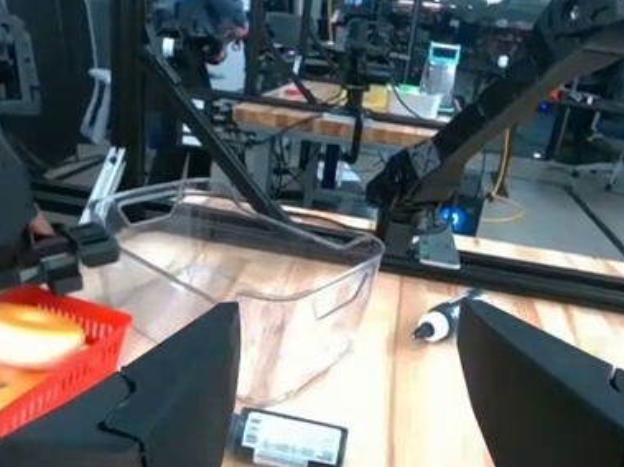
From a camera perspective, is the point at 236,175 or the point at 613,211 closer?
the point at 236,175

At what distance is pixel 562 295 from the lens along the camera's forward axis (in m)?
0.659

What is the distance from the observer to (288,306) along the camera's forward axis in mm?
392

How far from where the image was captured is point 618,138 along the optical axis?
4.126m

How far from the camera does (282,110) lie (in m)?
1.732

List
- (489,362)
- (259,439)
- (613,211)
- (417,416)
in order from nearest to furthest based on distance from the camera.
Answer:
(489,362)
(259,439)
(417,416)
(613,211)

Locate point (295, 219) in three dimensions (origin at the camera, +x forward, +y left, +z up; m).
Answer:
(0.770, 0.024, 0.020)

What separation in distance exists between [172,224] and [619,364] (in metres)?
0.552

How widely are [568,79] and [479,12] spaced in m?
3.972

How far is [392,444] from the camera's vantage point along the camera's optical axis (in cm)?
40.1

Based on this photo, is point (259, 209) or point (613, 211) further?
point (613, 211)

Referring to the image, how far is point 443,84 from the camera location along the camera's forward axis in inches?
79.71

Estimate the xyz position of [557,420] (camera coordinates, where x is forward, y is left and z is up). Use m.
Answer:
(0.072, -0.033, -0.025)

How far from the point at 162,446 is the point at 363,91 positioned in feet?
5.692

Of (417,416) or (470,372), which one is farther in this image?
(417,416)

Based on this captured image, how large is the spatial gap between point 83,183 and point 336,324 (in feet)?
1.720

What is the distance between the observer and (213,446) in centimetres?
8.4

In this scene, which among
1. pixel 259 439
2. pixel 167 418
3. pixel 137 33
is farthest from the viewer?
pixel 137 33

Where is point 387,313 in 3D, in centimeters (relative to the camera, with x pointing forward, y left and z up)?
(58.9, -8.3, -8.8)

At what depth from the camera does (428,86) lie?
2.044 m

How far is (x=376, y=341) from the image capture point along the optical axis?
53.2cm

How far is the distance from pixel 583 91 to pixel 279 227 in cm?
403.0

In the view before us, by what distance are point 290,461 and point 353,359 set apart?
0.528ft
